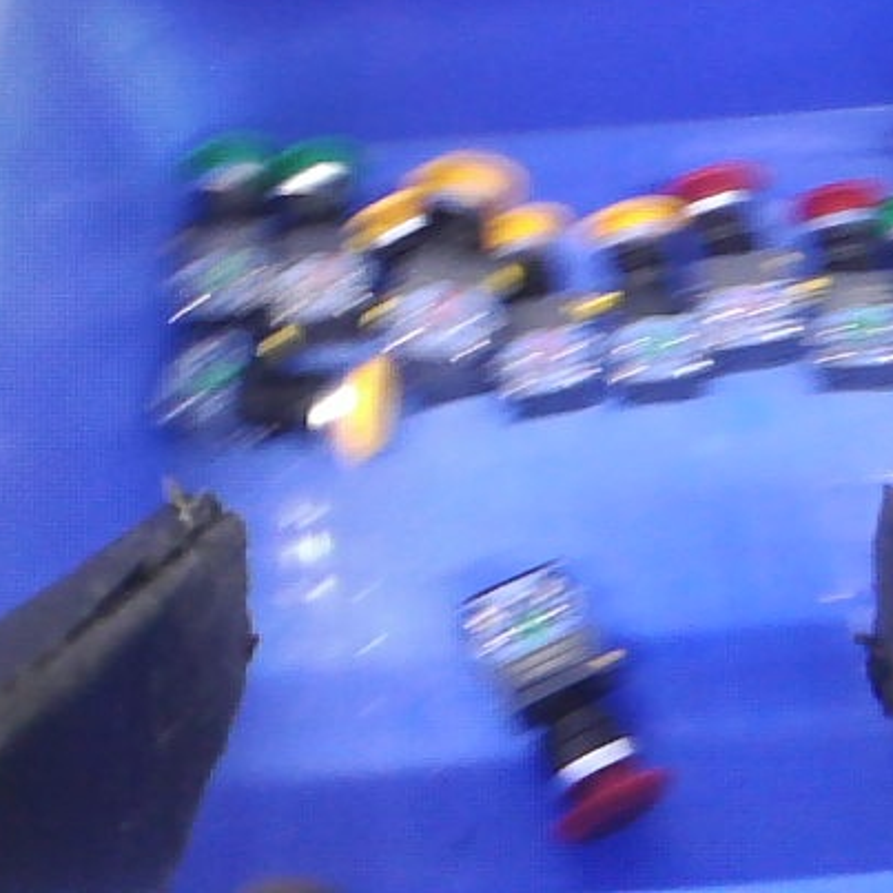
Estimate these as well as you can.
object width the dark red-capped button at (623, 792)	1.8 cm.
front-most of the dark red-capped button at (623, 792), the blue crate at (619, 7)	The dark red-capped button.
